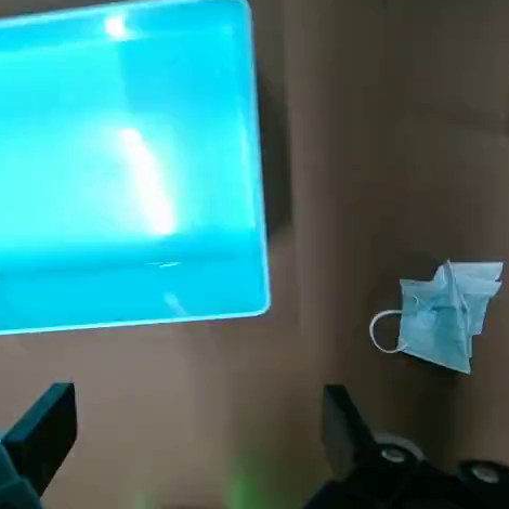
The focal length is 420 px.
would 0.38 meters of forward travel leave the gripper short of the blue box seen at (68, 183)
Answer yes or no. No.
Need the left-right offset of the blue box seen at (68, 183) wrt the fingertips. Left 15 centimeters.
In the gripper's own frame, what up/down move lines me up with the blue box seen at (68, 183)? Up 9 centimeters.
